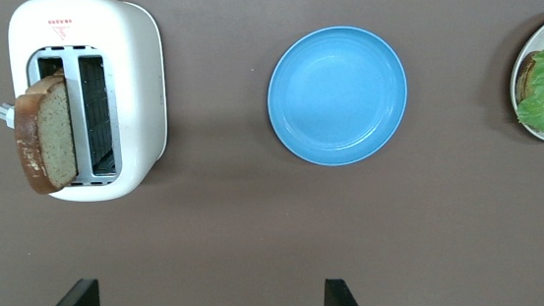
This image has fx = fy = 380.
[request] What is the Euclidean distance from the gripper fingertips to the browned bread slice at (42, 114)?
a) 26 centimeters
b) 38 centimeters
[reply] a
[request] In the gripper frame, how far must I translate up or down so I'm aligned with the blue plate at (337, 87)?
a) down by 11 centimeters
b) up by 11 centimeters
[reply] b
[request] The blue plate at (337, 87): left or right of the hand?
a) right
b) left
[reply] a
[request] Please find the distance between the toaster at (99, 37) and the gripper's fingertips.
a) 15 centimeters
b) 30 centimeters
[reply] b
